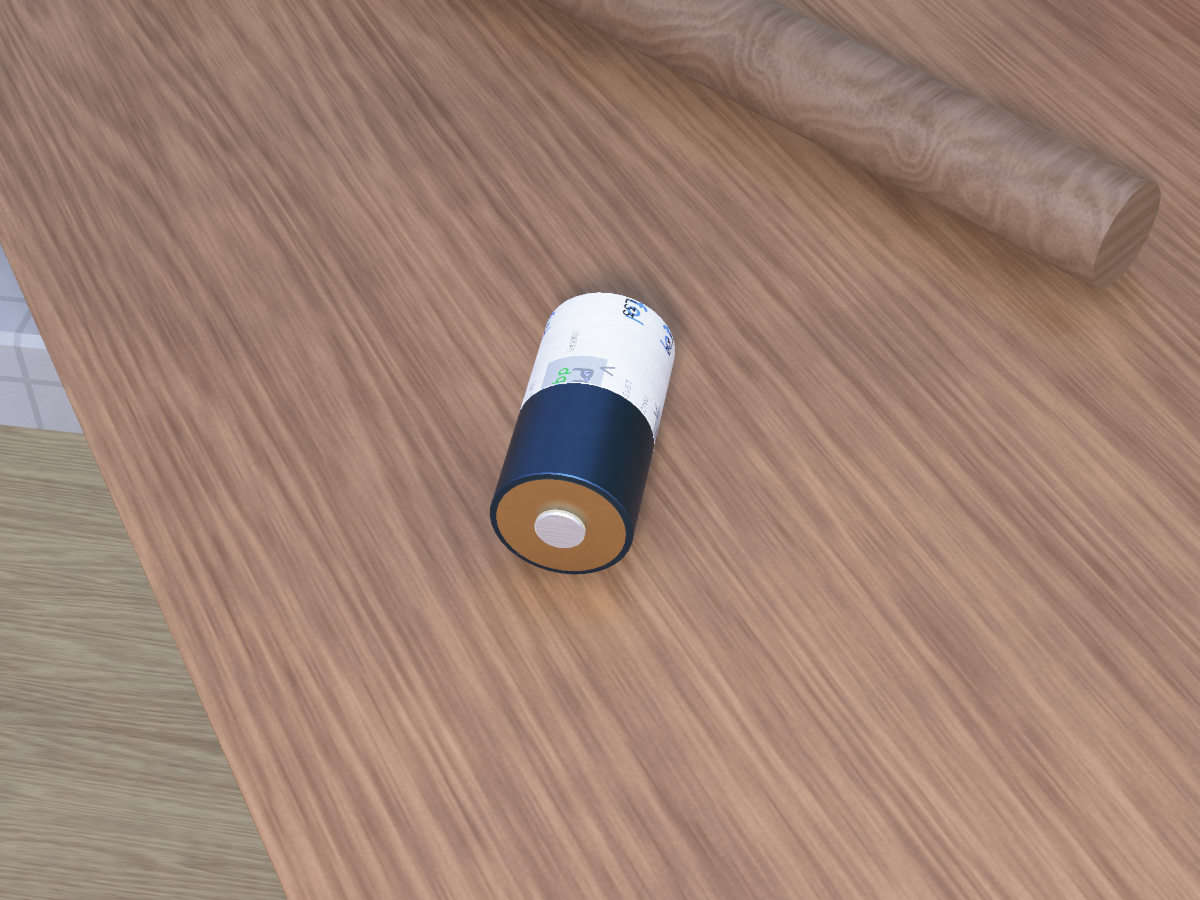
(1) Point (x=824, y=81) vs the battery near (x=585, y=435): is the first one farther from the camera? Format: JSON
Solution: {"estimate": true}
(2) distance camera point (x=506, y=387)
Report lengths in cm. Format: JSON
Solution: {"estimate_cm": 37.0}
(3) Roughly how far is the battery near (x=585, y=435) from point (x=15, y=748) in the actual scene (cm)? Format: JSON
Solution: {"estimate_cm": 97.5}
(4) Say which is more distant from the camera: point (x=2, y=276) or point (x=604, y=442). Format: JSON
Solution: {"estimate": "point (x=2, y=276)"}
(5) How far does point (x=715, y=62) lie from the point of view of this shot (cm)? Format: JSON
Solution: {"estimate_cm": 42.8}
